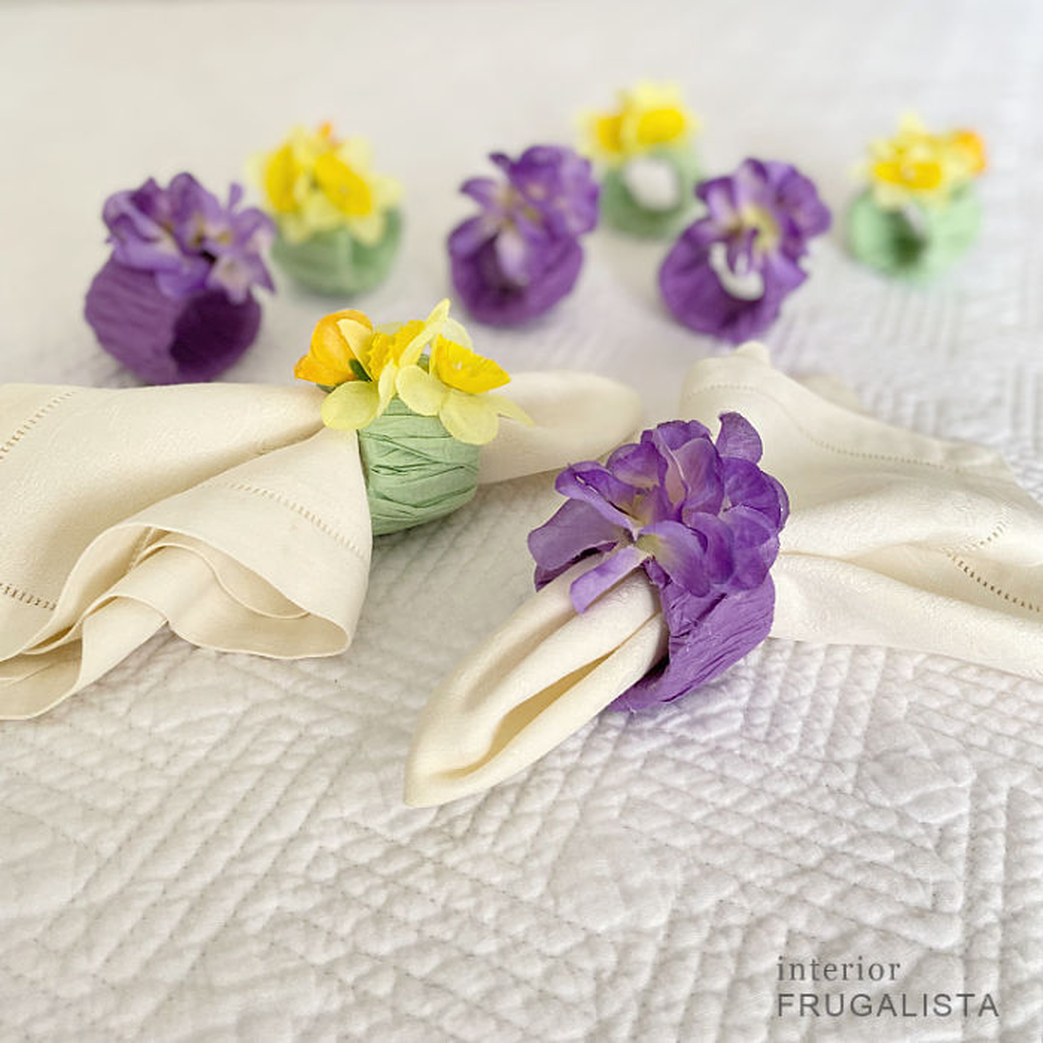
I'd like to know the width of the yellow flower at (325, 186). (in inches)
2.0 in

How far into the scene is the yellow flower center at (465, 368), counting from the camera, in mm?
471 mm

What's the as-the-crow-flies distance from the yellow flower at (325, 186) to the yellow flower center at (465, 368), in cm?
16.4 cm

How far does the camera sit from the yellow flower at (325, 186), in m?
0.607 m

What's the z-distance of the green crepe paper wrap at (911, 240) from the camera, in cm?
67.8 cm

